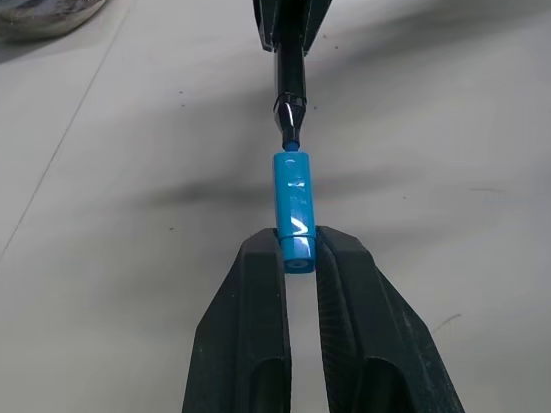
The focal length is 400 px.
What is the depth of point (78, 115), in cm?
32.7
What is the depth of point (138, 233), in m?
0.22
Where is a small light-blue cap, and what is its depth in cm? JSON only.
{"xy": [294, 205], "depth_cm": 10.4}
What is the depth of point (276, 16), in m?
0.13
